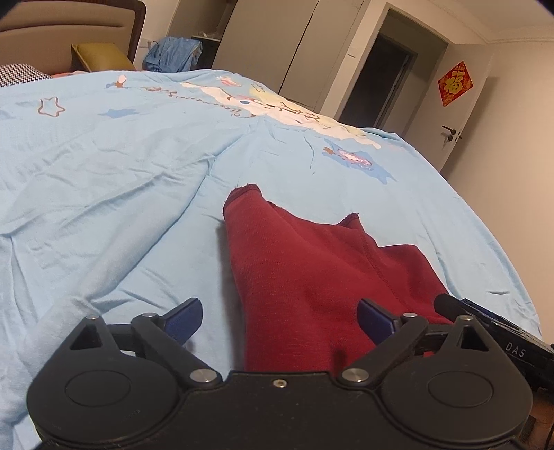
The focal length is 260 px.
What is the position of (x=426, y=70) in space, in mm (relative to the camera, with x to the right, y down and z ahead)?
(2116, -2453, 2731)

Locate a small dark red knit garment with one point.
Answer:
(312, 277)

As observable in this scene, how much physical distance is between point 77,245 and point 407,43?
4187 millimetres

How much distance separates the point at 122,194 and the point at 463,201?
100.1 centimetres

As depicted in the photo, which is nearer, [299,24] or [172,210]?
[172,210]

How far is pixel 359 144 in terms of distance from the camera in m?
0.96

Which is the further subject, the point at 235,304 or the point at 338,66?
the point at 338,66

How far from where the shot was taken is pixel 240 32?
205.2 cm

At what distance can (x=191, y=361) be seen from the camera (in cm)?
6.6

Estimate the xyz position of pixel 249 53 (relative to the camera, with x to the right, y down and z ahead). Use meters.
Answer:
(-0.329, -1.932, 2.187)

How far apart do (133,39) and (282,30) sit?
1.50 metres

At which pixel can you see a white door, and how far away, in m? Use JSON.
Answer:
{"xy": [461, 114], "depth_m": 1.649}

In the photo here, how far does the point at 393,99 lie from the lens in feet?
11.22

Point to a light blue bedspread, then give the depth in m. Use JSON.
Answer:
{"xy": [121, 180], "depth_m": 0.239}

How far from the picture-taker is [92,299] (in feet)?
0.44

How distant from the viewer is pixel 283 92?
2419 millimetres

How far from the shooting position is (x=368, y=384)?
0.06 m

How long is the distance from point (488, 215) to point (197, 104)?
2.14 meters

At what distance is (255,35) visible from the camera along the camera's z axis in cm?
206.8

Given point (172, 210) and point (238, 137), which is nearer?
point (172, 210)
